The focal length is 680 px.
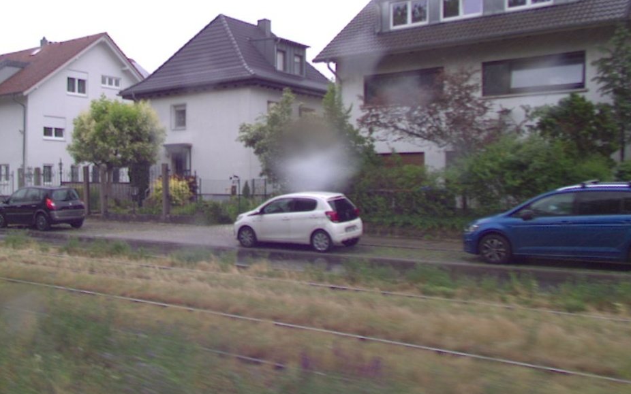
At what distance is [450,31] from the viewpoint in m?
25.0

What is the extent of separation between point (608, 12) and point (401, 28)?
7.16 m

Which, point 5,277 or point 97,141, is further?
point 97,141

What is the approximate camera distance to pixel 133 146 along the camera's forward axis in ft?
100

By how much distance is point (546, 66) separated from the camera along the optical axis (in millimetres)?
27855

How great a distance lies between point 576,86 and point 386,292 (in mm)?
15250

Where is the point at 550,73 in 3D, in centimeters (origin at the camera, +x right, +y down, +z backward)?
(878, -464, -2777)

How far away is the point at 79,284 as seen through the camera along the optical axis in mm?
10292

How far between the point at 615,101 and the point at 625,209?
375 inches

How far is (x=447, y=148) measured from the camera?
25198 millimetres

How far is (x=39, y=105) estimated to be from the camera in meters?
38.9

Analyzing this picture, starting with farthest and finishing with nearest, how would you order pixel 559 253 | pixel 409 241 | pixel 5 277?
1. pixel 409 241
2. pixel 559 253
3. pixel 5 277

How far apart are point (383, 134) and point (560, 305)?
1735 cm

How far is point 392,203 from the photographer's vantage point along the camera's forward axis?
21039 mm

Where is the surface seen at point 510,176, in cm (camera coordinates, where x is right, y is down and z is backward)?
(487, -52, -1857)

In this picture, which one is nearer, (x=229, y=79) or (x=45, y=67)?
(x=229, y=79)

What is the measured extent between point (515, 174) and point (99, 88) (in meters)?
31.8

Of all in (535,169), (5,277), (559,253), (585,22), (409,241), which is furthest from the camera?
(585,22)

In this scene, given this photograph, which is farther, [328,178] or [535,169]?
[328,178]

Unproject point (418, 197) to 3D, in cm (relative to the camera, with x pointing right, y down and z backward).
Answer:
(285, 0, -2037)

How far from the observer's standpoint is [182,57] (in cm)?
3718

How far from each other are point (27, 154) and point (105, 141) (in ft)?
37.1

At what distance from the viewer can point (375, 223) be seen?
21067mm
